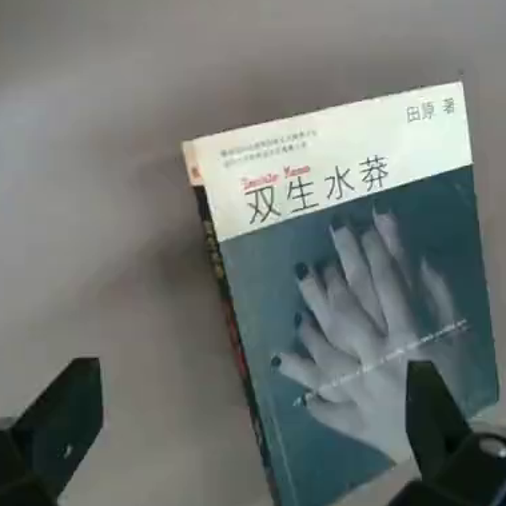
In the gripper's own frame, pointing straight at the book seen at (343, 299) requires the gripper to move down.
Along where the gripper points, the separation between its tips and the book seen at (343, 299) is 13 cm.
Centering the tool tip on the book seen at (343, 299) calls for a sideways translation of 4 cm right.
